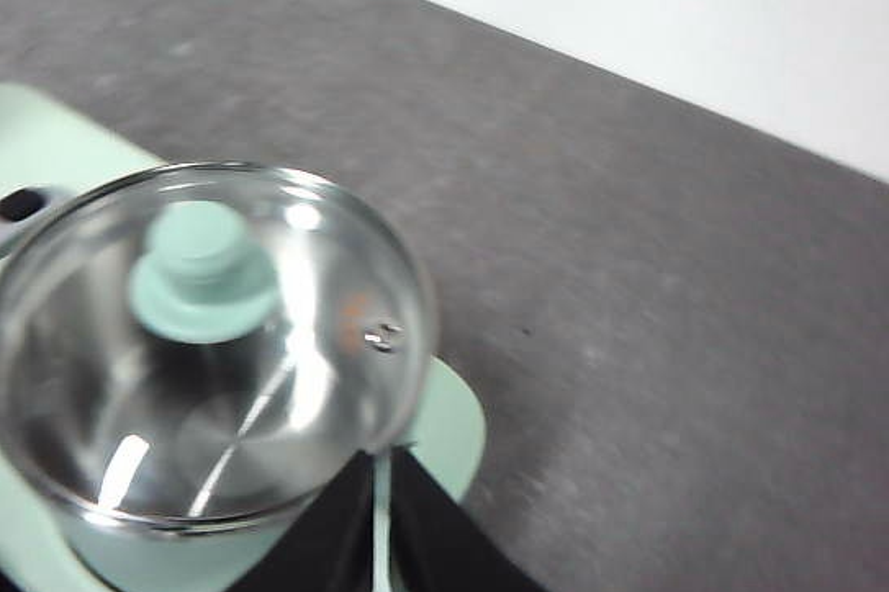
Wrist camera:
Relative to the gripper, how far over to the left or right is the lid near <213, 331>?

left by 5.3 centimetres

Distance the end effector must still advance to draw level with the lid near <213, 331>?

11.2 centimetres

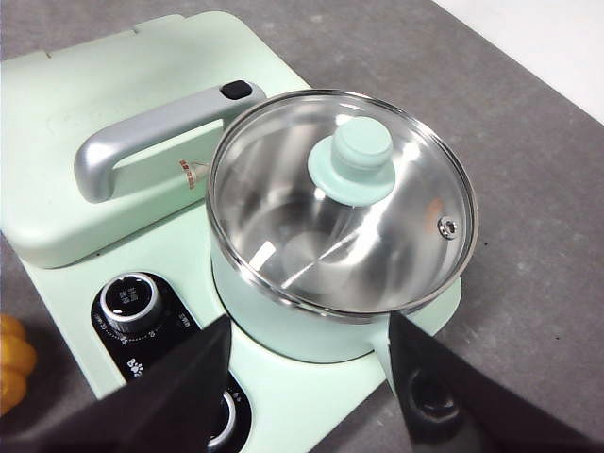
Relative to the gripper, how far over to the left or right is the lid near <343, 205>?

right by 1.8 centimetres

Distance the end effector must still advance to draw level with the lid near <343, 205>?

12.4 centimetres

